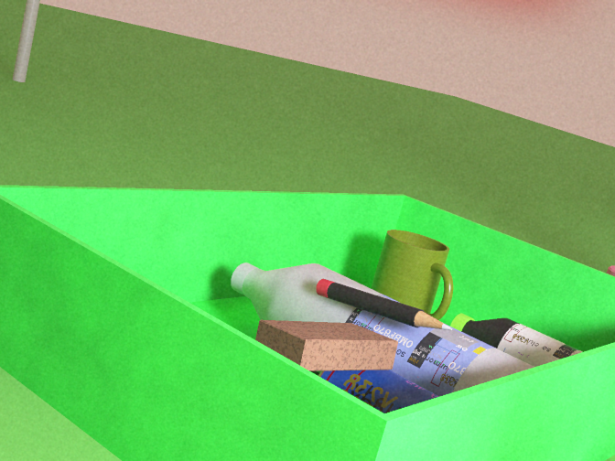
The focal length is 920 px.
Question: Would you say the box near [328, 345] sits under 43 centimeters away from the camera? (Y/N)
Answer: N

Question: Give me the direct distance from the box near [328, 345] to the mug near [414, 271].
Answer: About 38.4 centimeters

Question: Estimate the distance from the camera to the marker near [378, 305].
Answer: About 74.7 centimeters

Question: I wonder if the mug near [414, 271] is further away from the camera than pixel [222, 434]. (Y/N)
Answer: Y

Question: Where along the depth axis is pixel [448, 413], counting from the camera?
Answer: About 52.5 centimeters

